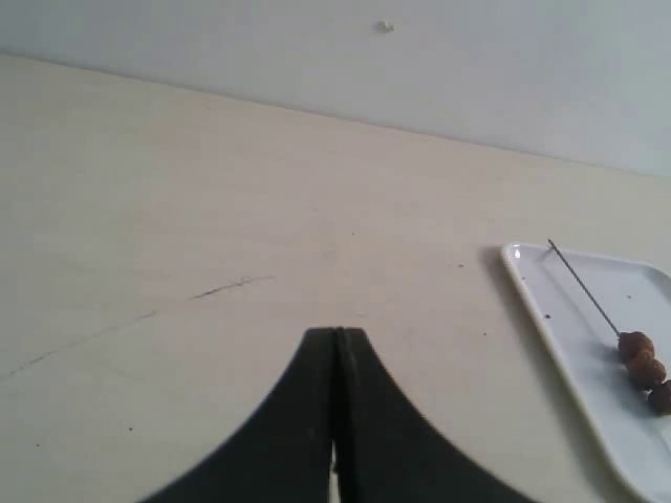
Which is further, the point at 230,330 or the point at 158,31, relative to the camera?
the point at 158,31

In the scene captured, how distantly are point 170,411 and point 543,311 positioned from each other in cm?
31.2

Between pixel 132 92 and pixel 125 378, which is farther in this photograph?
pixel 132 92

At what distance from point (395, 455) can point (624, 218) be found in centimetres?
65.7

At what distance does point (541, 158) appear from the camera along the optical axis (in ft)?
2.414

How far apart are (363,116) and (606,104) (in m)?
0.337

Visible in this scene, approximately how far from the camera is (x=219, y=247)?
41.9cm

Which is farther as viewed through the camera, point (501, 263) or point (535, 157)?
point (535, 157)

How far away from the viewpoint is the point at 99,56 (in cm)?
64.2

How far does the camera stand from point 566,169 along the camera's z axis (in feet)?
2.382

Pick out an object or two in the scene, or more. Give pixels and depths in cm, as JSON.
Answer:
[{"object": "tray", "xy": [545, 313], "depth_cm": 44.2}, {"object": "dates", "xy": [644, 370], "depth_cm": 39.5}, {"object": "skewer", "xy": [635, 350], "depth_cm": 41.0}]

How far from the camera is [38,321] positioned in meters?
0.323

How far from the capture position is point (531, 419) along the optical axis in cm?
34.7

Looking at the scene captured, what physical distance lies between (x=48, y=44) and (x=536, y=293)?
24.35 inches

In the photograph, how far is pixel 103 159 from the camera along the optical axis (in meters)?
0.487

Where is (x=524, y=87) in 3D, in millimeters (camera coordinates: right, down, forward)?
(258, -190, 700)

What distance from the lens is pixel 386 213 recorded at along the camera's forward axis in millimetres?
522

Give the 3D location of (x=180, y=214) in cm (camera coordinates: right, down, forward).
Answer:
(-13.1, -1.2, 44.4)
